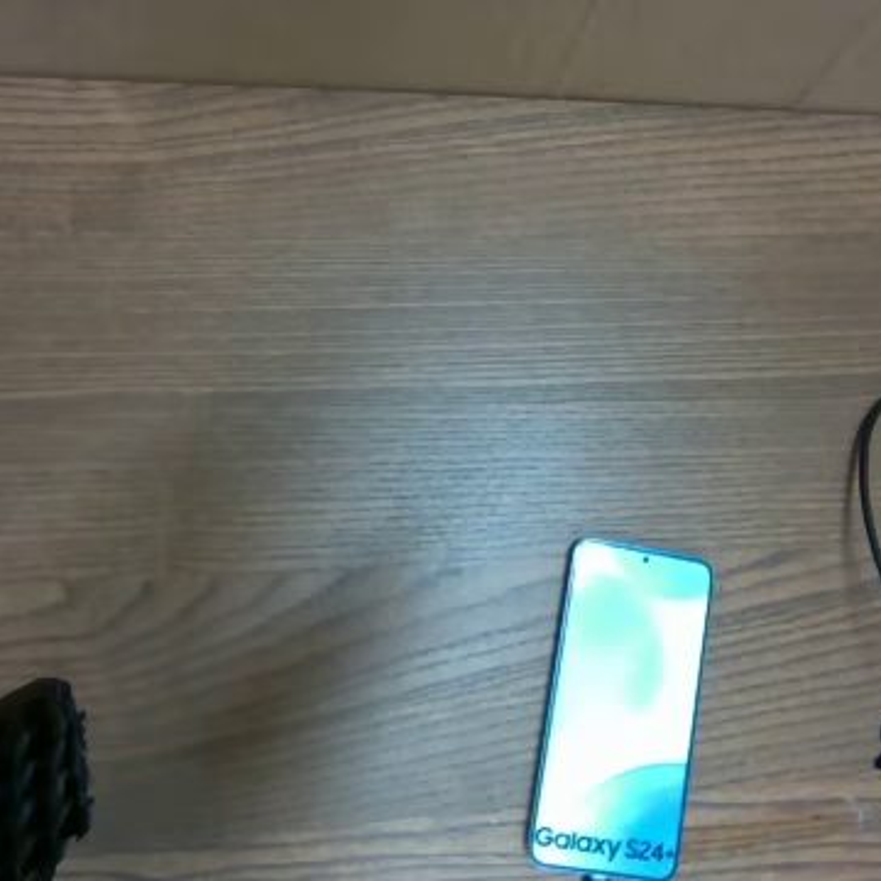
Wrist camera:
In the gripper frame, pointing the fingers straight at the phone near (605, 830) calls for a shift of 66 mm to the right and 265 mm down.
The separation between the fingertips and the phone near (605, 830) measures 333 mm.
